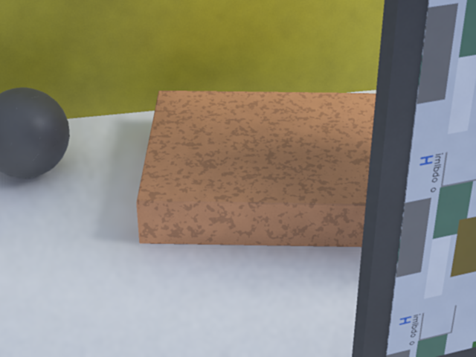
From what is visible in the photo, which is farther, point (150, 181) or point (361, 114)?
point (361, 114)

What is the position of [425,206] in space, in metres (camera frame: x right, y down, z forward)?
(0.058, 0.009, 0.295)

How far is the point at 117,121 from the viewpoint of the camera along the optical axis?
662mm

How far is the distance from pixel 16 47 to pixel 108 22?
0.207 feet

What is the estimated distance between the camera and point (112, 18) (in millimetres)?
630

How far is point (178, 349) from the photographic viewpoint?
0.476 m

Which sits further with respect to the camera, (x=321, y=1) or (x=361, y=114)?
(x=321, y=1)

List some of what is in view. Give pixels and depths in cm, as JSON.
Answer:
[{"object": "ball", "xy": [30, 132], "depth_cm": 56.8}]

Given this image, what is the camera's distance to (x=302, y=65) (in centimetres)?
67.7

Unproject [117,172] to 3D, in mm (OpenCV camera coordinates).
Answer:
(-78, -4, 609)

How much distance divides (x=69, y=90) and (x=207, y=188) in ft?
0.538

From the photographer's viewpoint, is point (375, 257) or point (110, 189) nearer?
point (375, 257)

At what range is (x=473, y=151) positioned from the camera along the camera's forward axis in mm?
288

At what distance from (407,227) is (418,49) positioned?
6.2cm

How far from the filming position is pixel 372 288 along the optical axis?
308 millimetres

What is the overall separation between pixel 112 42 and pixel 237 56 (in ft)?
0.288

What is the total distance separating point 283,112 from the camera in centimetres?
61.1

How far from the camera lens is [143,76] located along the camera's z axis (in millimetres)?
658
